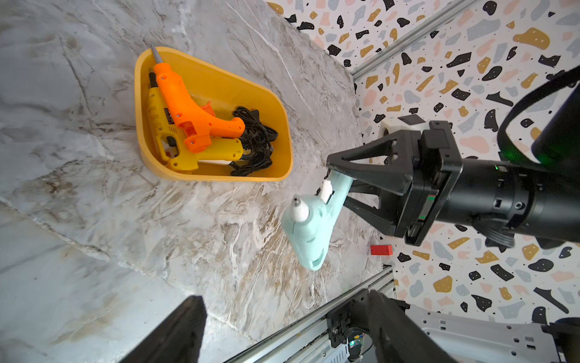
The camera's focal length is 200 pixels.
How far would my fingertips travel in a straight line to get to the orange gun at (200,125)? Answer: Something like 236 mm.
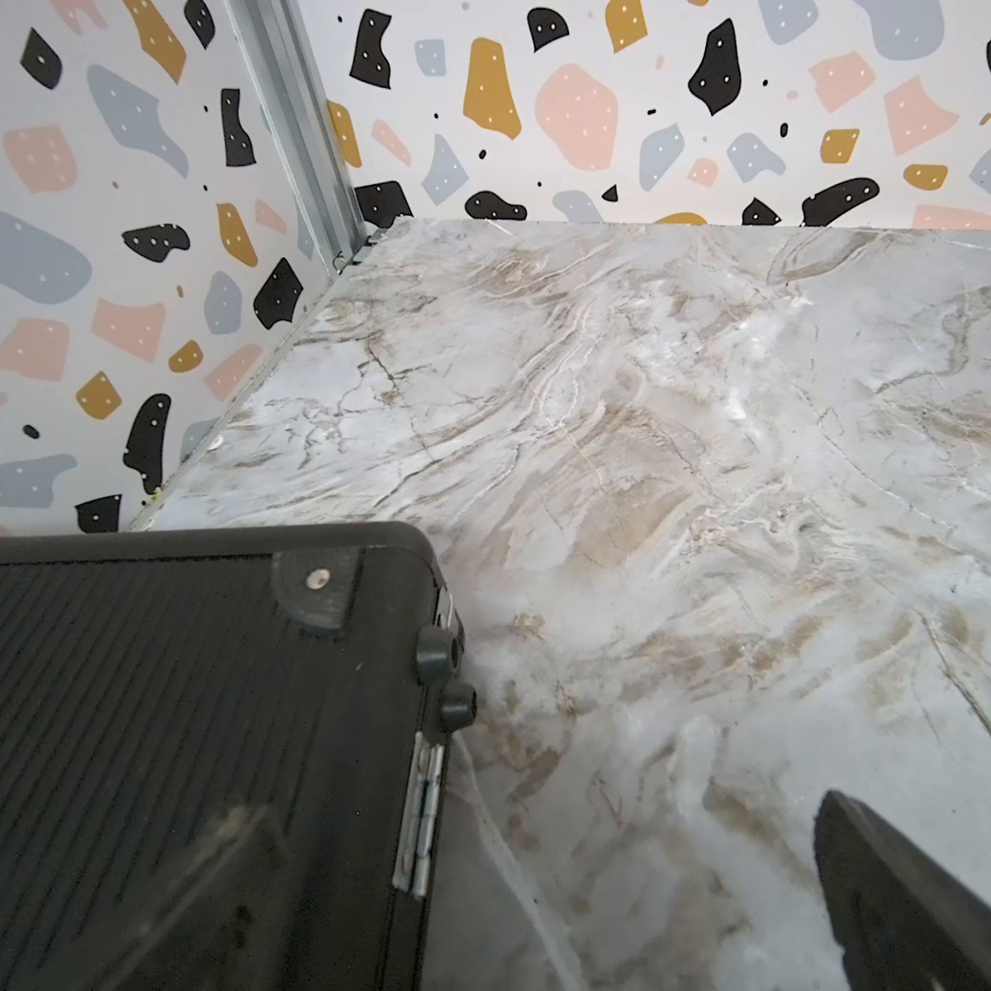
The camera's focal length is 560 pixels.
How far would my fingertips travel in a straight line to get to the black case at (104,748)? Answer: Something like 102 mm.
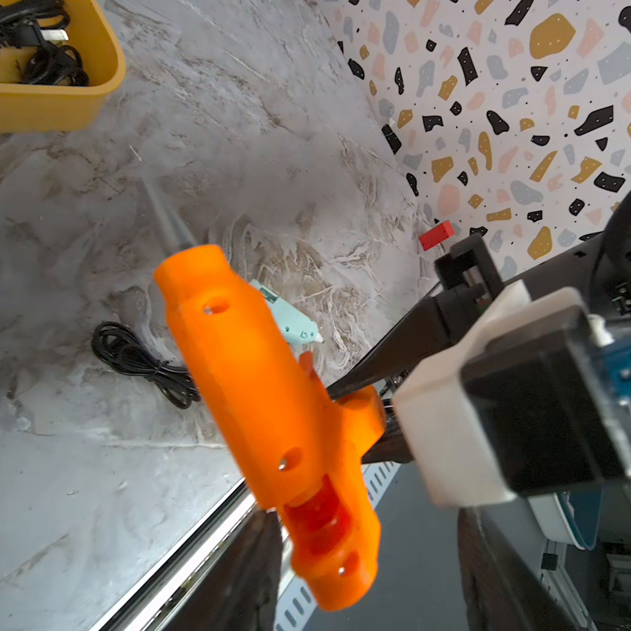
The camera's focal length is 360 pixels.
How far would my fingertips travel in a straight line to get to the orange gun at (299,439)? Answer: Something like 28 mm.
